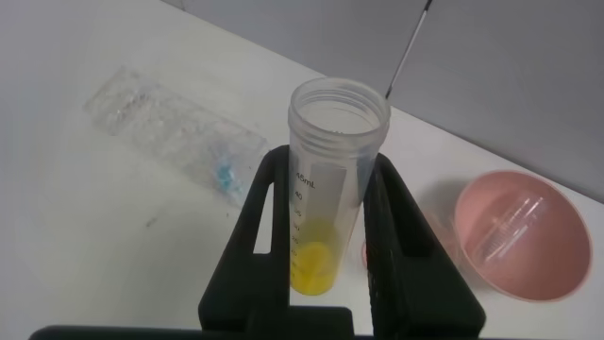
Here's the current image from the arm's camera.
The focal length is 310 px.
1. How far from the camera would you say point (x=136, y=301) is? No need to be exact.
38 cm
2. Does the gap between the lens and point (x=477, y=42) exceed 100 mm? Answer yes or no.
yes
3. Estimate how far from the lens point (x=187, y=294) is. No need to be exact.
39 cm
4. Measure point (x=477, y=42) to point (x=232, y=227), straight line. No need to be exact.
37 cm
